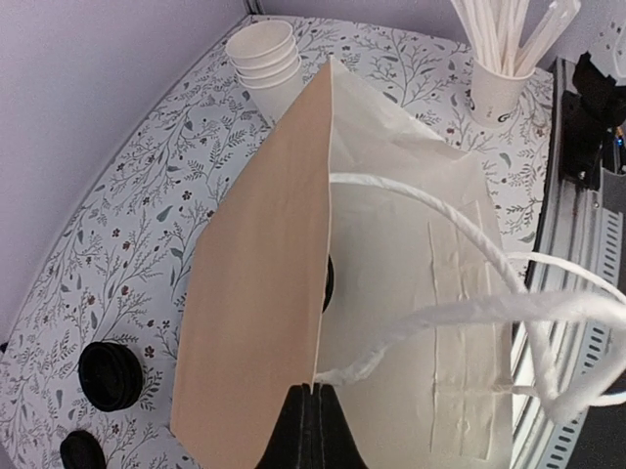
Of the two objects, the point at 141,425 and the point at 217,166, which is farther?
the point at 217,166

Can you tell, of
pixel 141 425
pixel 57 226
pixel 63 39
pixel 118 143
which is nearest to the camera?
pixel 141 425

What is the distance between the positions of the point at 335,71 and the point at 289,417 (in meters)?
0.14

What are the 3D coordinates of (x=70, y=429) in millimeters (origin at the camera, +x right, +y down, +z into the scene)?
(-362, 302, 351)

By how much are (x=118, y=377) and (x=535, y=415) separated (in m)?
0.49

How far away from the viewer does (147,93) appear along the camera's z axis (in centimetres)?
60.0

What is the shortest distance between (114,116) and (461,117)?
62.5 centimetres

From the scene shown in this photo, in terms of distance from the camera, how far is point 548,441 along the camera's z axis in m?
0.25

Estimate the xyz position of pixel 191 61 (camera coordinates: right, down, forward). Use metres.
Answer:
(-0.270, -0.383, 0.658)

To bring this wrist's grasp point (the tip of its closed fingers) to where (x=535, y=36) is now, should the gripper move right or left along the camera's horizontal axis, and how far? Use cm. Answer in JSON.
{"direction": "right", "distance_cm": 27.6}

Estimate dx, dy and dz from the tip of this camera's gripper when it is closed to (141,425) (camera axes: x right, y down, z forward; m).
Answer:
(-0.219, 0.202, 0.249)

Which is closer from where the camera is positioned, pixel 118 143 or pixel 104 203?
pixel 104 203

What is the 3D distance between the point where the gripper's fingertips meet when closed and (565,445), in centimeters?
36.7

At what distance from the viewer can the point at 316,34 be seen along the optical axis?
60.8 centimetres

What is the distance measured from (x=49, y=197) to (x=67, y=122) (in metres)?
0.14

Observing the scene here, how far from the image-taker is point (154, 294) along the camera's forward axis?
0.42m

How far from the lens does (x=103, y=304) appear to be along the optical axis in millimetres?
431

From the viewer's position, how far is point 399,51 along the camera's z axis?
53.9 centimetres

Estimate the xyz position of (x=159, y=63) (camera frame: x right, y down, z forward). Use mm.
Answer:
(-317, -350, 596)

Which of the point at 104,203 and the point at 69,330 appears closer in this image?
the point at 69,330

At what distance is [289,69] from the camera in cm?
38.3

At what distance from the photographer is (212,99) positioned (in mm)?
575

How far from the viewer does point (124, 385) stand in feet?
1.09

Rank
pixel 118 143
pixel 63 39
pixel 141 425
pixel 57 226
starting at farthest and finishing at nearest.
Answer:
1. pixel 118 143
2. pixel 57 226
3. pixel 63 39
4. pixel 141 425

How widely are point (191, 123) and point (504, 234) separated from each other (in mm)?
531

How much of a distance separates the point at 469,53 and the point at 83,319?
2.635 feet

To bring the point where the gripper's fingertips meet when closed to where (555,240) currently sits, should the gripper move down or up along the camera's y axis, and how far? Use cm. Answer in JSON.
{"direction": "up", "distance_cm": 3.8}
